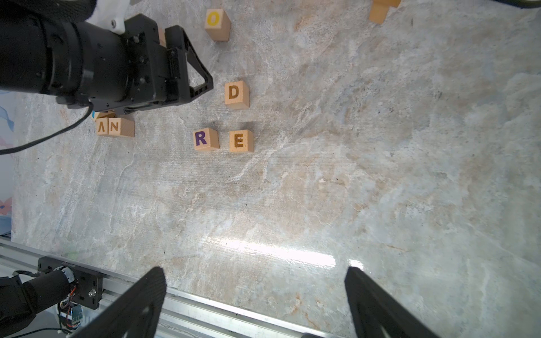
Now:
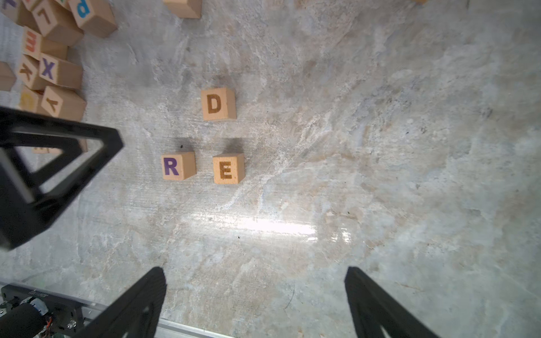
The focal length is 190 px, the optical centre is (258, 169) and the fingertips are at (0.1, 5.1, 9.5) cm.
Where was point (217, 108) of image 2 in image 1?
[236, 95]
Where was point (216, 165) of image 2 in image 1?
[232, 137]
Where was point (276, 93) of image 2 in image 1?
[279, 88]
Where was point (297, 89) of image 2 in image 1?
[294, 84]
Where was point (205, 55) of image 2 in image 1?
[229, 64]
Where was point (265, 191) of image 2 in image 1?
[269, 163]
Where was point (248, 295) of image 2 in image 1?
[251, 260]
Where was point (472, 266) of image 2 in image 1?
[448, 225]
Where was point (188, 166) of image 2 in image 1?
[212, 138]
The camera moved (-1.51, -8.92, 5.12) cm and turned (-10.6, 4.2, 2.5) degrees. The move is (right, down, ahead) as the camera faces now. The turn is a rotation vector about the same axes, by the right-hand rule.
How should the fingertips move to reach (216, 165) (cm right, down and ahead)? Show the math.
In image 1: (232, 137)
Lens distortion: small
With the camera's turn undone = (232, 137) rotated by (10.6, -4.2, -2.5) degrees = (214, 100)
Parallax in y = 100 − 165 = -65 px
Pixels from centre = 100 − 169 = -69 px
Depth = (focal length × move down − pixels from centre × move ahead) ÷ parallax = (190 × (-8.92) − (-69) × 5.12) ÷ (-65) = (-1694.8 − (-353.28)) ÷ (-65) = -1341.52 ÷ (-65) = 20.6 cm
Right of the camera = (x − centre x) × depth ÷ focal length = (216 − 258) × 20.6 ÷ 190 = -4.6 cm
Down from the camera = (y − centre y) × depth ÷ focal length = (165 − 169) × 20.6 ÷ 190 = -0.4 cm
From the fingertips = (right, down, depth) − fingertips = (-4.6, -0.4, 20.6) − (0.1, 5.1, 9.5) = (-4.7, -5.5, 11.1) cm
Between the fingers? no
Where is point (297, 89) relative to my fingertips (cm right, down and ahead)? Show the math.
In image 1: (294, 84)
Lens distortion: small, but non-square pixels can throw off triangulation
Estimated depth ≈ 21.1 cm
Right of the camera ≈ 4.3 cm
Down from the camera ≈ -8.2 cm
From the fingertips = (right, down, depth) − fingertips = (4.3, -8.2, 21.1) − (0.1, 5.1, 9.5) = (4.2, -13.3, 11.6) cm
Between the fingers? no
